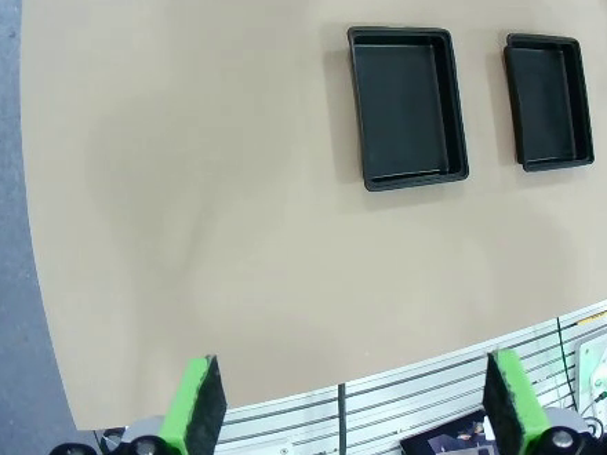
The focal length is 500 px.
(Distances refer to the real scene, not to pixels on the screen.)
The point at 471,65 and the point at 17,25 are 50.2 inches apart.
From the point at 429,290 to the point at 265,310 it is 8.2 inches.
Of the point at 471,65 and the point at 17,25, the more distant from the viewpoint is the point at 17,25.
